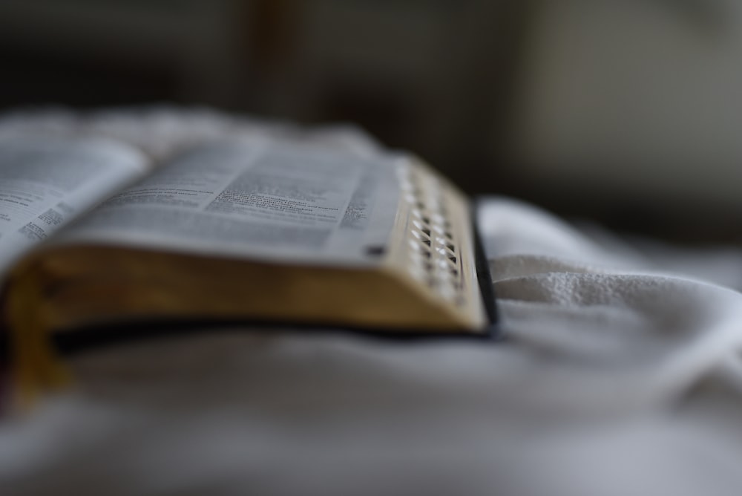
The book page near (257, 206) — depth? Give it in cm.
=> 36.8 centimeters
